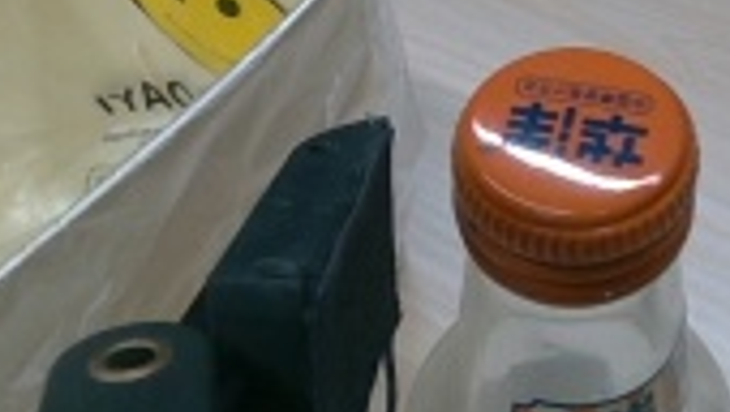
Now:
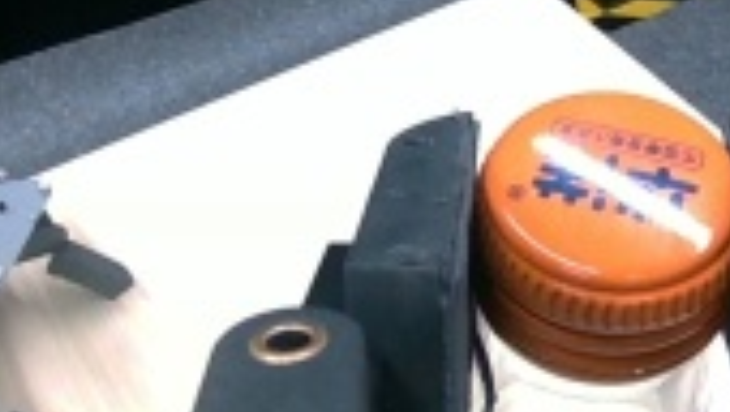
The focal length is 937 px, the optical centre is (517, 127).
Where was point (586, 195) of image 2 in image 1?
moved
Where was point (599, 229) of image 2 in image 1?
moved
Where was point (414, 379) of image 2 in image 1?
on the gripper
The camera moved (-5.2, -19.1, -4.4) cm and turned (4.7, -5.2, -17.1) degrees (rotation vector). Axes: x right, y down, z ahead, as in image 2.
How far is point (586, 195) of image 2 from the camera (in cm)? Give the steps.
In image 1: it moved, so can't triangulate
Estimated depth ≈ 9.1 cm
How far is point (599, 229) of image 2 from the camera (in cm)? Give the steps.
In image 1: it moved, so can't triangulate
Estimated depth ≈ 8.7 cm
